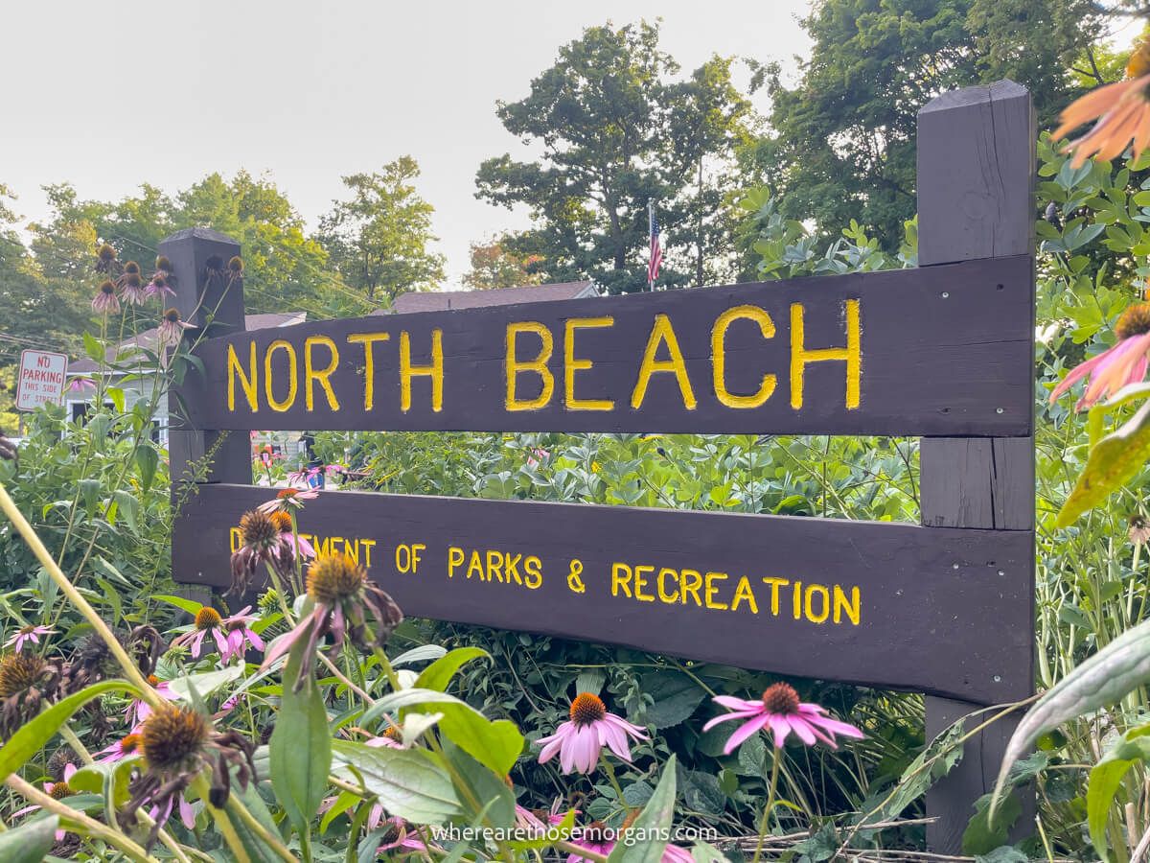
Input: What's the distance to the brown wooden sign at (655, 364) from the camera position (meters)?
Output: 2.74 m.
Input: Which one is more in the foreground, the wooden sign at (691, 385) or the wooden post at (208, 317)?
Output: The wooden sign.
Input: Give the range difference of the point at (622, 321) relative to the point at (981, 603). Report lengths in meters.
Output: 0.48 m.
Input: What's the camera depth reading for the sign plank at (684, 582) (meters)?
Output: 2.64 m.
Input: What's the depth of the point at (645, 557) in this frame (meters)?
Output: 2.69 m.
